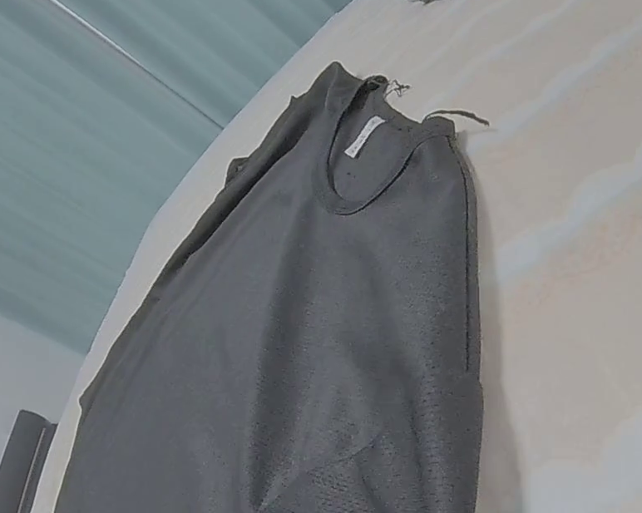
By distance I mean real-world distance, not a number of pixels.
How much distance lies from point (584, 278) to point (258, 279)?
20.2cm

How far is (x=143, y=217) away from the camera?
1998mm

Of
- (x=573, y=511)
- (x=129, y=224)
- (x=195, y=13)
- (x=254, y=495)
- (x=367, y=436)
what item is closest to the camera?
(x=573, y=511)

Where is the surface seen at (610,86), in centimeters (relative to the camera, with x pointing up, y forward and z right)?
(7.3, 14.2, 10.5)

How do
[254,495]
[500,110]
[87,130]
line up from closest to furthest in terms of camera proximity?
[254,495] < [500,110] < [87,130]

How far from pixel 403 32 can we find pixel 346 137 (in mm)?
189

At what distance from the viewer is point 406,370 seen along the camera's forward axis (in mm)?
120

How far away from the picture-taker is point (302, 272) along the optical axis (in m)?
0.216

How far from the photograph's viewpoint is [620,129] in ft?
0.410

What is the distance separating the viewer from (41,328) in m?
2.413

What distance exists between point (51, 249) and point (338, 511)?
2.400 metres

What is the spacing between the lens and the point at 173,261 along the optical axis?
504 millimetres

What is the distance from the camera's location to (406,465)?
101 mm

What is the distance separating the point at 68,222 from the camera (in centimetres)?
199.9

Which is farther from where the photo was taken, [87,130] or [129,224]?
[129,224]

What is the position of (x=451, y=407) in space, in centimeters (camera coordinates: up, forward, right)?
(-3.7, 9.9, 3.2)

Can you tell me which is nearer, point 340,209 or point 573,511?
point 573,511

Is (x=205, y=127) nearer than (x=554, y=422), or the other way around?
(x=554, y=422)

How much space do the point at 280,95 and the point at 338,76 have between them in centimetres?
45.7

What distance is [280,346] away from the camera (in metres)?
0.187

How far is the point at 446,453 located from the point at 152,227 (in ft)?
4.656

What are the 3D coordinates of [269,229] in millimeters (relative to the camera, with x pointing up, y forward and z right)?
(20, 315, -36)

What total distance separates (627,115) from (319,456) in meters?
0.158
